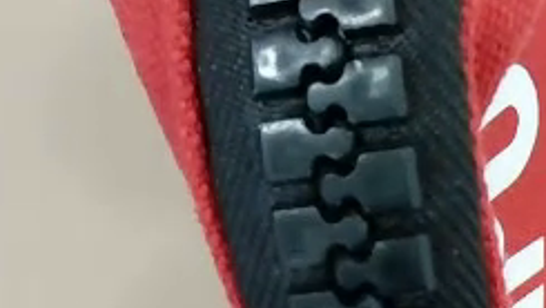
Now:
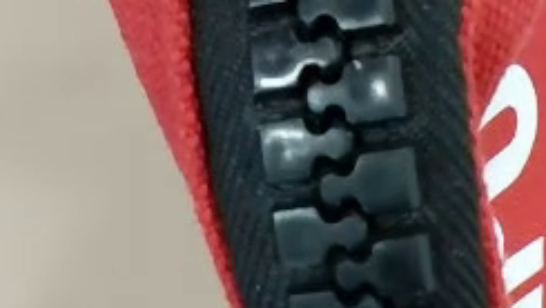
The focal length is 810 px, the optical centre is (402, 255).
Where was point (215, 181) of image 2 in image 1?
on the gripper
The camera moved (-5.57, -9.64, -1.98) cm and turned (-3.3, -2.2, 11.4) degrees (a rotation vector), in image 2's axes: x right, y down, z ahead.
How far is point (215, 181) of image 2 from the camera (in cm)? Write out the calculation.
Same point in image 1: it moves with the camera, so can't triangulate
Depth by eye ≈ 7.5 cm
